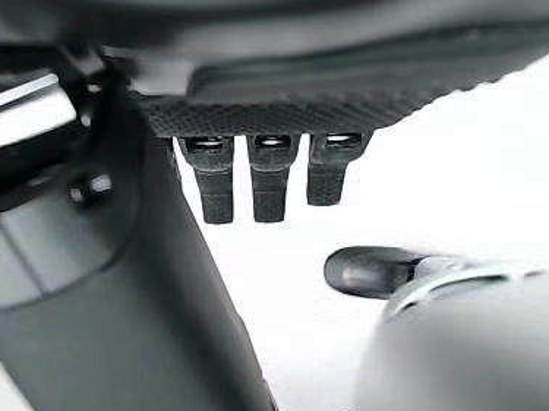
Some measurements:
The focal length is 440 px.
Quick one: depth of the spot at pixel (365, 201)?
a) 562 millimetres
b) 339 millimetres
a) 562 millimetres
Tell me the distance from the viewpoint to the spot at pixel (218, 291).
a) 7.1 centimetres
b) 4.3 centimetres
a) 7.1 centimetres
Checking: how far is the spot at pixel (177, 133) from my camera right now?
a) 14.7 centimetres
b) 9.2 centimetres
b) 9.2 centimetres
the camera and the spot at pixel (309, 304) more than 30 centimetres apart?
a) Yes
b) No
a) Yes
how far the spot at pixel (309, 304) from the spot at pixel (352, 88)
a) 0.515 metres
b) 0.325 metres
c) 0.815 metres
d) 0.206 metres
a) 0.515 metres
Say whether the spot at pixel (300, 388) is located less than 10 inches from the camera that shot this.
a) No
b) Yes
a) No
